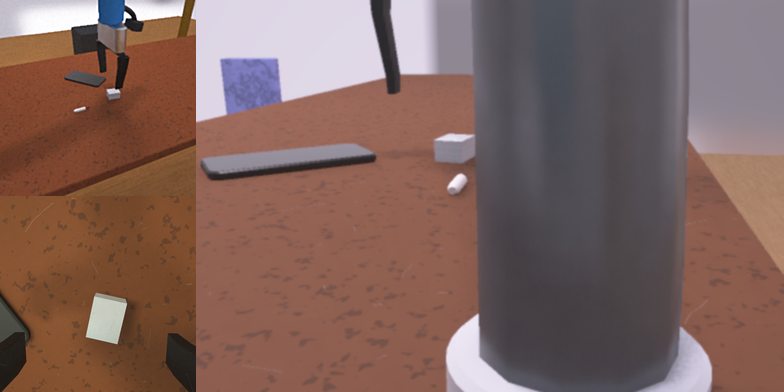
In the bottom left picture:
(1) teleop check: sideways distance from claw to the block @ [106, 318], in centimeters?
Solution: right: 0.9 cm
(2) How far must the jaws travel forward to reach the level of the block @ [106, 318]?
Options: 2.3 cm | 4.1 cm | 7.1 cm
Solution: 4.1 cm
